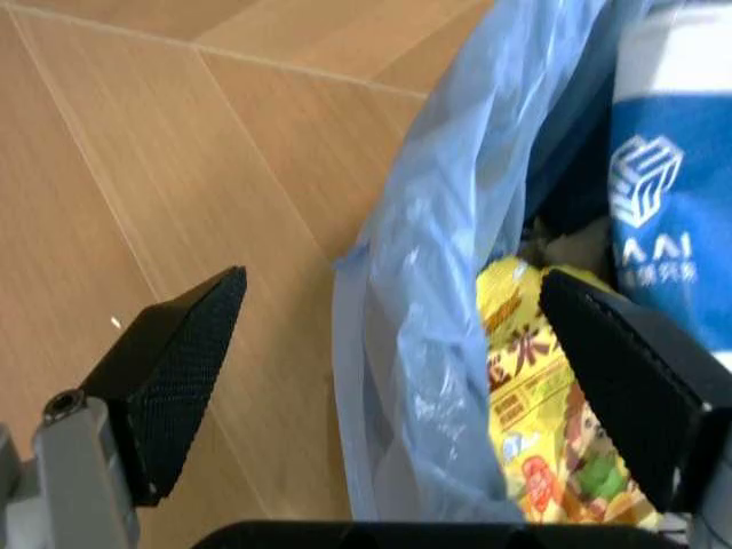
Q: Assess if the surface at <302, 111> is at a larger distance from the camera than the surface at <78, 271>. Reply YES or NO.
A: YES
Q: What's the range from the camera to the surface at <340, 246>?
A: Roughly 37.9 cm
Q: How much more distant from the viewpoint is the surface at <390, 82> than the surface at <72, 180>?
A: Roughly 7.7 cm
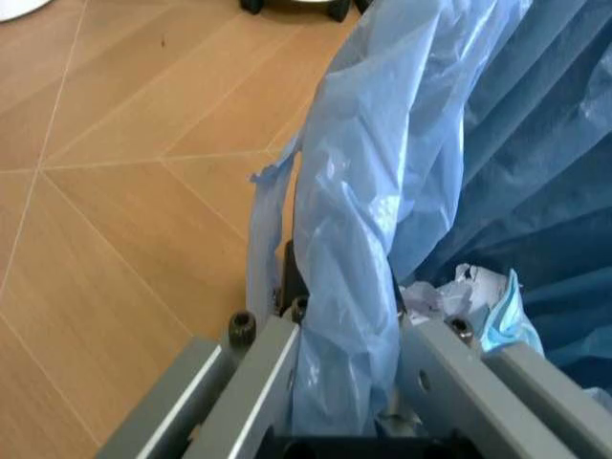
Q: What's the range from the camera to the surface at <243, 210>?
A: Roughly 53.4 cm
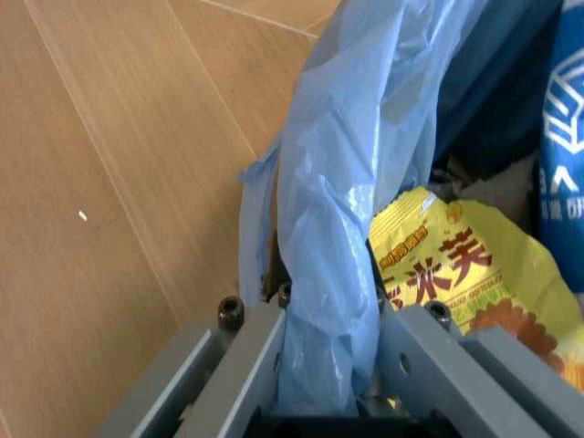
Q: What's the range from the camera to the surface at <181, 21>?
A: Roughly 37.6 cm
